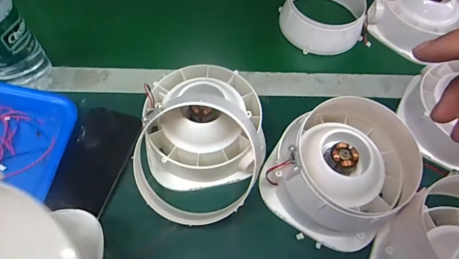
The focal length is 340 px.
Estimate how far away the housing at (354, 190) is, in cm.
35.2
